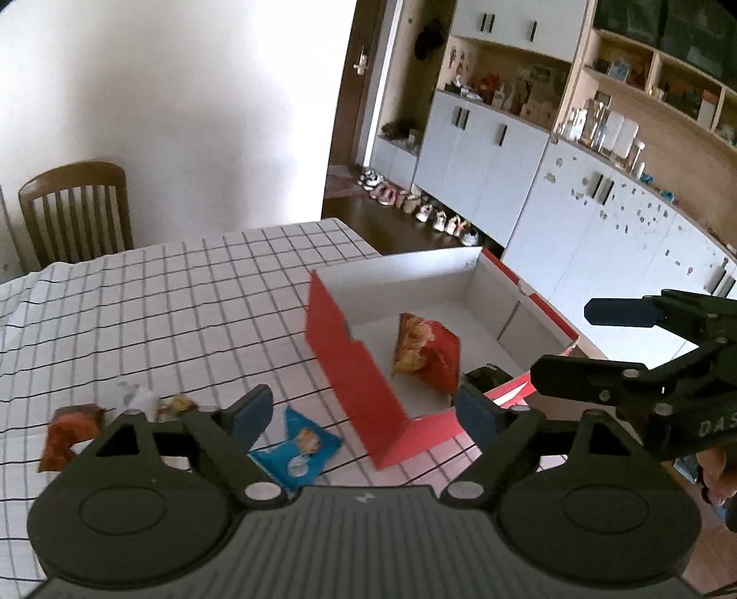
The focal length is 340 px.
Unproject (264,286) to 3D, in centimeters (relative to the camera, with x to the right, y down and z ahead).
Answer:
(-15.2, -3.2, 50.6)

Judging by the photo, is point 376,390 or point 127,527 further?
point 376,390

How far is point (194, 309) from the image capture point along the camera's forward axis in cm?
44.3

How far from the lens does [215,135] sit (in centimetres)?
98.5

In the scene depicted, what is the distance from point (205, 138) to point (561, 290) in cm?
189.9

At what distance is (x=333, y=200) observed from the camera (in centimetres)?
254.1

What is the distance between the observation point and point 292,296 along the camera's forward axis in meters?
0.500

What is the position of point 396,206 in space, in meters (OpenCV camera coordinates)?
(0.248, -0.805, 2.649)

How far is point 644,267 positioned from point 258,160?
1805mm

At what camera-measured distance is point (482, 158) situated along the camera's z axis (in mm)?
1976

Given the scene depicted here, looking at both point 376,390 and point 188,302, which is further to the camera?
point 188,302

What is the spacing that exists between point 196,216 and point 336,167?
2140mm

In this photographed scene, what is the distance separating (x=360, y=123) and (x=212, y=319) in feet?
9.647

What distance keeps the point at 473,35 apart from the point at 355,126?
4.774 feet

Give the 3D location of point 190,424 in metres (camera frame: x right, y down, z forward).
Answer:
(-0.048, 0.032, 0.083)

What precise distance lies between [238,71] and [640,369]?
1.218 metres

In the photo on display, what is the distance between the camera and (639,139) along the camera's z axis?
4.218ft

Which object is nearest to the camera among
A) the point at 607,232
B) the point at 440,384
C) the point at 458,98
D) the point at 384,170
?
the point at 440,384

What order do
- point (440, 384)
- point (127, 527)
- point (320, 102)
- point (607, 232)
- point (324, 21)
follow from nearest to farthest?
1. point (127, 527)
2. point (440, 384)
3. point (324, 21)
4. point (320, 102)
5. point (607, 232)

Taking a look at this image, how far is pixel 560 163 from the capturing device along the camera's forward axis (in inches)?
60.79

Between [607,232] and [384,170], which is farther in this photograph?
[384,170]

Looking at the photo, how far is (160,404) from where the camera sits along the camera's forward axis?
12.08 inches

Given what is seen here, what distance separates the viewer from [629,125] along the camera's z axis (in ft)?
4.266
